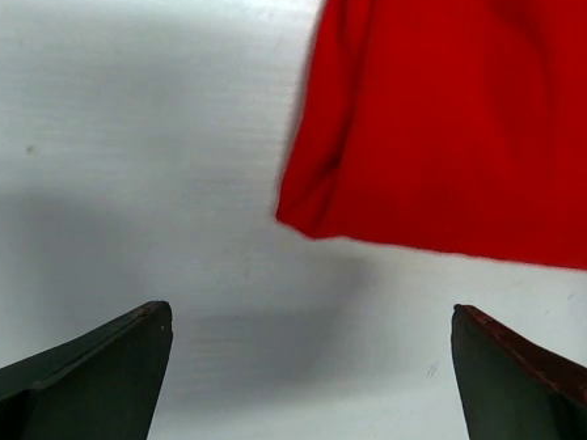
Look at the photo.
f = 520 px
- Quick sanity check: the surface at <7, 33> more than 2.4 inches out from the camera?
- yes
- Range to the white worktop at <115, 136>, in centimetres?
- about 15.7 centimetres
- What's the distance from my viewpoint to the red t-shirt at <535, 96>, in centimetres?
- about 17.1 centimetres
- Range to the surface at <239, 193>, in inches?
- about 6.7 inches
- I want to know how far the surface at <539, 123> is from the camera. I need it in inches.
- about 6.9 inches
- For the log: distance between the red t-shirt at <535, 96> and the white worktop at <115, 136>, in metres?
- about 0.136 metres
